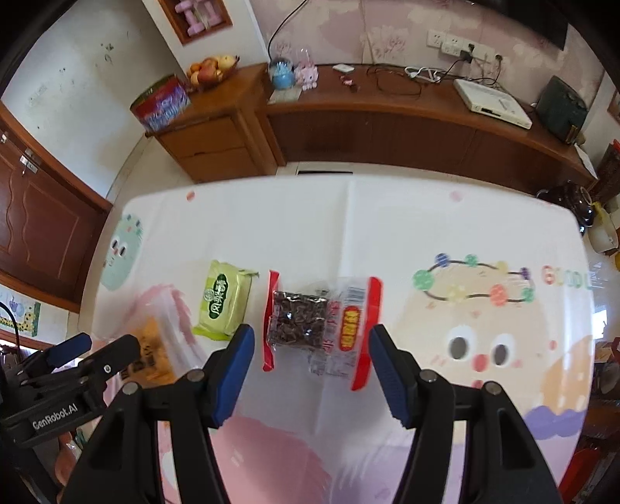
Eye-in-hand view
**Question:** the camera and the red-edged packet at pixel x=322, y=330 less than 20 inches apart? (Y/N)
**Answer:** Y

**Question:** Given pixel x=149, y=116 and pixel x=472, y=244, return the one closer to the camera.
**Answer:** pixel x=472, y=244

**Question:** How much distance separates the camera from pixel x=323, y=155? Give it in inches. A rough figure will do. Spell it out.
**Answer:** forty inches

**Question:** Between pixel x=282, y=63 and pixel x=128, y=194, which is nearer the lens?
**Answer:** pixel x=282, y=63

